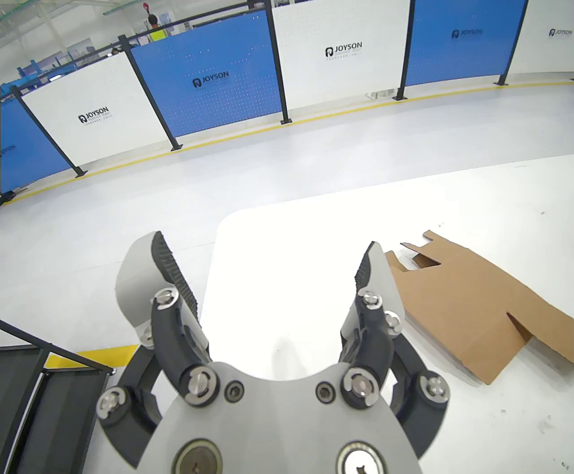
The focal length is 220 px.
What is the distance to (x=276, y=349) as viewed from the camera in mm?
257

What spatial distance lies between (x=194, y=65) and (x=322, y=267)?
258.6cm

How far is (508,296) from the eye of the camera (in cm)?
24.8

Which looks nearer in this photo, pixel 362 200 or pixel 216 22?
pixel 362 200

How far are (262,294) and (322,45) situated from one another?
2645 mm

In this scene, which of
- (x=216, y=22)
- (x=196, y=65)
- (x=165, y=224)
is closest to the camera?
(x=165, y=224)

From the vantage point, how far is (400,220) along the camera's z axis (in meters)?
0.368

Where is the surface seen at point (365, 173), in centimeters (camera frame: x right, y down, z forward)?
(63.4, -51.0, 157.1)

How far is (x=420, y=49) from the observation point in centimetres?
206.2

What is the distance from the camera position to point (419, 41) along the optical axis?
2.008 metres

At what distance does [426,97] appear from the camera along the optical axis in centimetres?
241.0

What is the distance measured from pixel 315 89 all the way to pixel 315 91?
0.054 feet

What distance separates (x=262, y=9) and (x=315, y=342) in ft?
8.748

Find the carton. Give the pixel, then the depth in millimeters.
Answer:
(470,305), 250 millimeters

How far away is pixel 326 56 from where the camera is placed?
2.056 meters

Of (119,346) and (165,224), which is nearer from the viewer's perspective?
(119,346)

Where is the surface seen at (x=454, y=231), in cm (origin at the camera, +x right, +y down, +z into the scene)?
(28.3, -1.8, 33.6)

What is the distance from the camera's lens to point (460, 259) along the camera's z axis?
294mm
